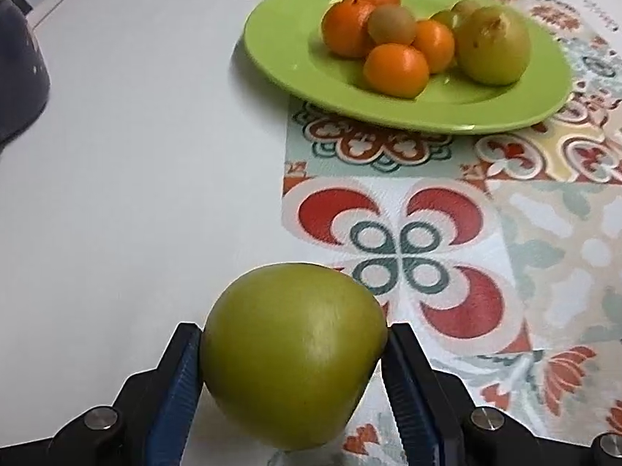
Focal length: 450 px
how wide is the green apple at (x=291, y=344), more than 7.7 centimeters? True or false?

False

